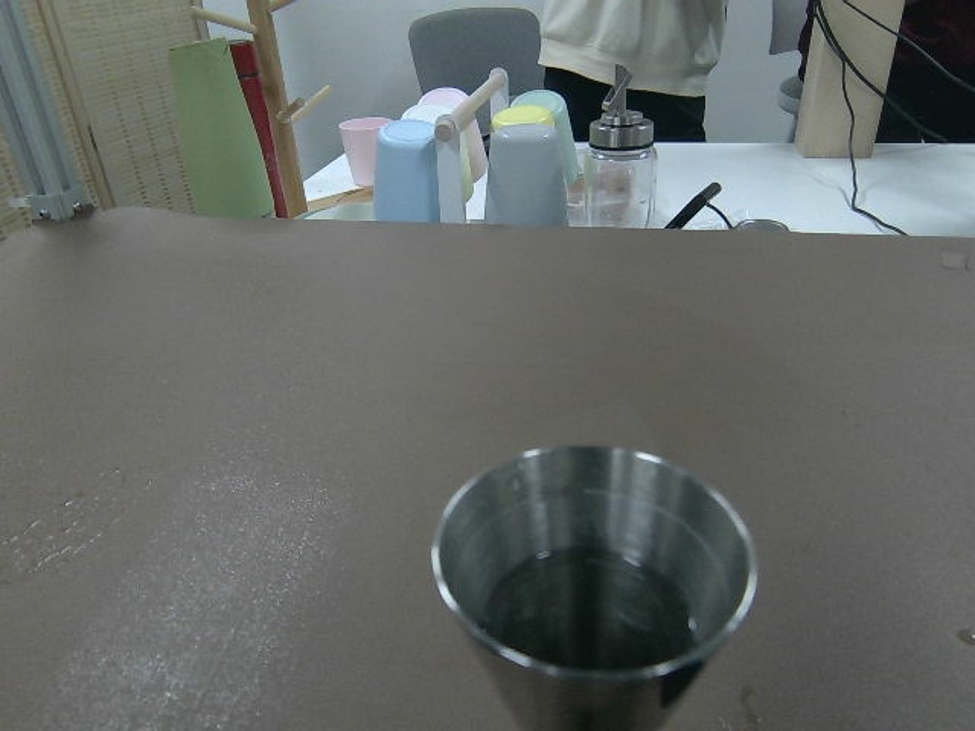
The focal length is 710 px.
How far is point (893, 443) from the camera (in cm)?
30.6
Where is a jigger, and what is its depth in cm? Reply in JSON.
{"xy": [594, 570], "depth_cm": 12.9}
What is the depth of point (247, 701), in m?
0.215
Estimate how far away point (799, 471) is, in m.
0.293
